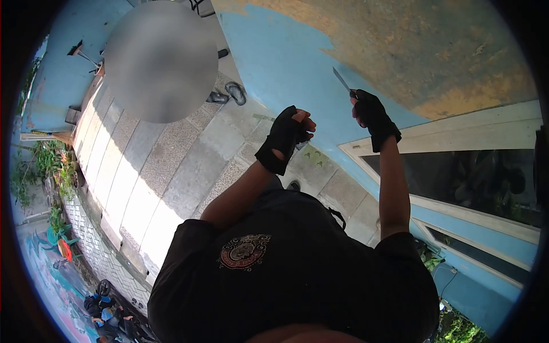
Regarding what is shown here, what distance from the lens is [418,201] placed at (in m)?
0.767

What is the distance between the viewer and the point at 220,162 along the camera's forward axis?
151.2cm

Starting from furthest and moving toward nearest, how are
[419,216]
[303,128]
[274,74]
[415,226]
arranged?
[415,226]
[419,216]
[274,74]
[303,128]

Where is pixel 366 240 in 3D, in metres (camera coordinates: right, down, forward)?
(0.822, 0.664, 1.428)

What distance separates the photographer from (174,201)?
4.906 feet

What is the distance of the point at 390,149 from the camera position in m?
0.354

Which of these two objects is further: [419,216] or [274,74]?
[419,216]

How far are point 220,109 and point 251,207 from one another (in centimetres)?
135.6

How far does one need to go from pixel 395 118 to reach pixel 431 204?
0.648 metres

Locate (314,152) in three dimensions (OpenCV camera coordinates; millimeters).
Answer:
(313, -155, 1531)

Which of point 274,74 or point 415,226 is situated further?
point 415,226

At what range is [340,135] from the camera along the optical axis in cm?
93.6

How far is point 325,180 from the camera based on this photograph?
5.052 feet

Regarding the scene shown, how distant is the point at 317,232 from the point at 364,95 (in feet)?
1.849

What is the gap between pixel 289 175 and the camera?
151.5cm

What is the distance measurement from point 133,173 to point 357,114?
2087 millimetres

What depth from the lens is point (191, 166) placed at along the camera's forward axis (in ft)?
4.964

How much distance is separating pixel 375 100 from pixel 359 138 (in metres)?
0.470

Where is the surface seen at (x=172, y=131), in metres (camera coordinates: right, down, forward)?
(-1.056, -0.377, 1.476)

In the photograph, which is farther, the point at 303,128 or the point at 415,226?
the point at 415,226

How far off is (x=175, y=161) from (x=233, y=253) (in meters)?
1.585

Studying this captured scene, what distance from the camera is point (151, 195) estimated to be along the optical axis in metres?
1.461

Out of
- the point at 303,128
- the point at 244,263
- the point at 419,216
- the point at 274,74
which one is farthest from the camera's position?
the point at 419,216
